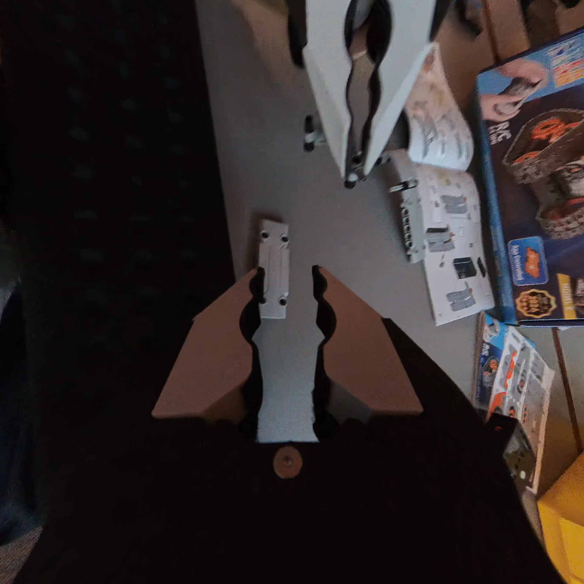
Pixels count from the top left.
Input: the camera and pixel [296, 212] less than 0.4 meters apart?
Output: yep
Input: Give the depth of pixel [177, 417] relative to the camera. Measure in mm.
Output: approximately 62 millimeters
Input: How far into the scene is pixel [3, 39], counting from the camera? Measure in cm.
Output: approximately 11.8 centimeters
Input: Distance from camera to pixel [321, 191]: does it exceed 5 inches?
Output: yep
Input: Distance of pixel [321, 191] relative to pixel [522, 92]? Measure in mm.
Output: approximately 290 millimeters
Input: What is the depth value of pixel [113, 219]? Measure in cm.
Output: approximately 12.7 centimeters
